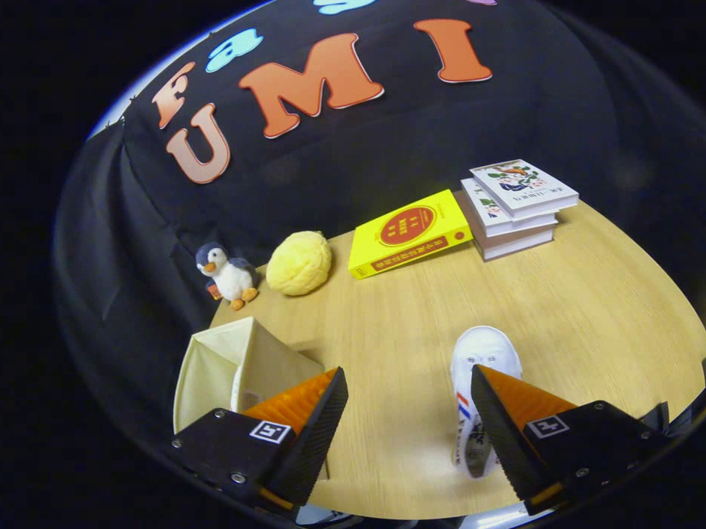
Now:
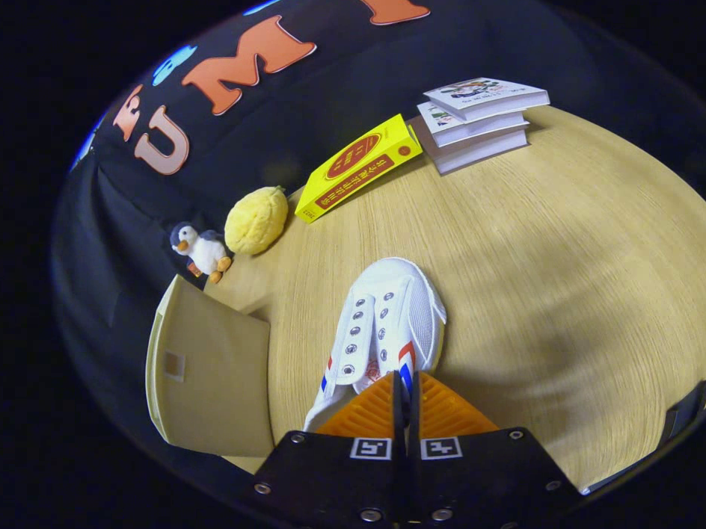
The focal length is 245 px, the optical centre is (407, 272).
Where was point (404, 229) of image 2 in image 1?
[457, 304]
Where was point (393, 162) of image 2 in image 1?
[448, 243]
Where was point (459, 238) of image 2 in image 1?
[502, 318]
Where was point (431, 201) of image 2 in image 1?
[477, 284]
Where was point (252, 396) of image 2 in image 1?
hidden
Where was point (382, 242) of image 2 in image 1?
[439, 314]
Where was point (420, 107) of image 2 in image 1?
[465, 183]
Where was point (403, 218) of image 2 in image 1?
[456, 294]
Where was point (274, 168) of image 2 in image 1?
[312, 208]
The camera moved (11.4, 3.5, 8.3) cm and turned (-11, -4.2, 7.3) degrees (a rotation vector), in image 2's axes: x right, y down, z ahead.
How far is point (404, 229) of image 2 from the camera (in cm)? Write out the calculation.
Match in image 1: (457, 304)
Lens distortion: too large to triangulate
Depth by eye ≈ 29.7 cm
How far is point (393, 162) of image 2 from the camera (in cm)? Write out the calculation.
Match in image 1: (448, 243)
Lens distortion: too large to triangulate
Depth by eye ≈ 34.3 cm
